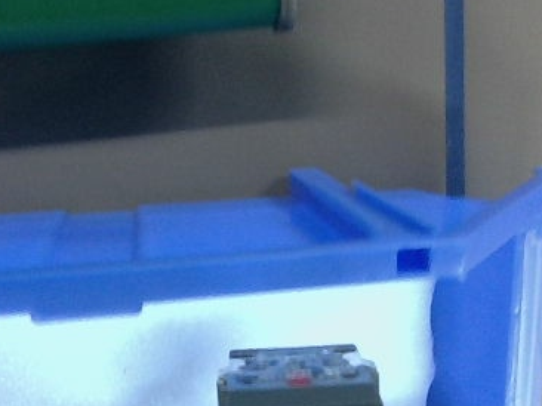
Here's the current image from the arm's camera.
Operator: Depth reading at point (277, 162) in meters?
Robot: around 0.332 meters
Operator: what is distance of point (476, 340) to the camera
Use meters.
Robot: around 0.307 meters
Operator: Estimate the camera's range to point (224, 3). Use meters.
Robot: around 0.244 meters
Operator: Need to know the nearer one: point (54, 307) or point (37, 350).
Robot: point (54, 307)
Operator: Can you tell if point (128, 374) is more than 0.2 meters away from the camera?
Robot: yep
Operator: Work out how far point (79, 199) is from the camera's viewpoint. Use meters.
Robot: around 0.316 meters
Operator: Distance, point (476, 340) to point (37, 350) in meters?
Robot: around 0.195 meters
